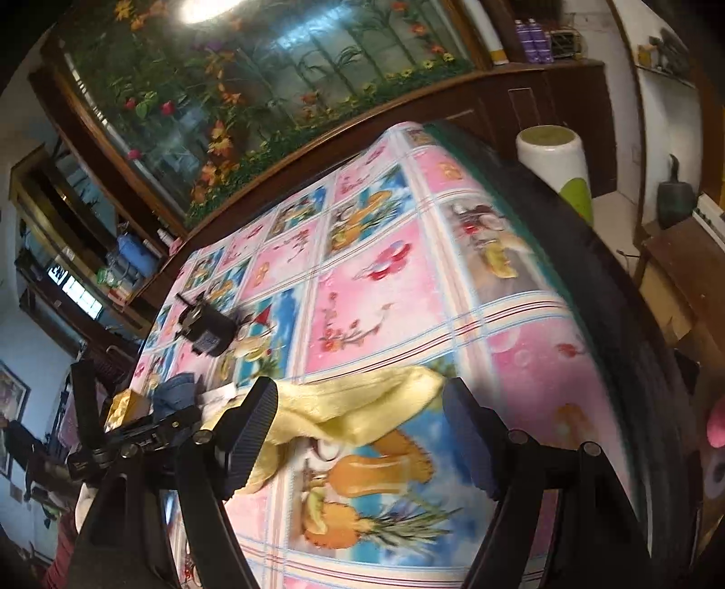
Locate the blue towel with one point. (177, 390)
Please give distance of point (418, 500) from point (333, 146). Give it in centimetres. approximately 126.4 centimetres
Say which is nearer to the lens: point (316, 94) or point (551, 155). point (551, 155)
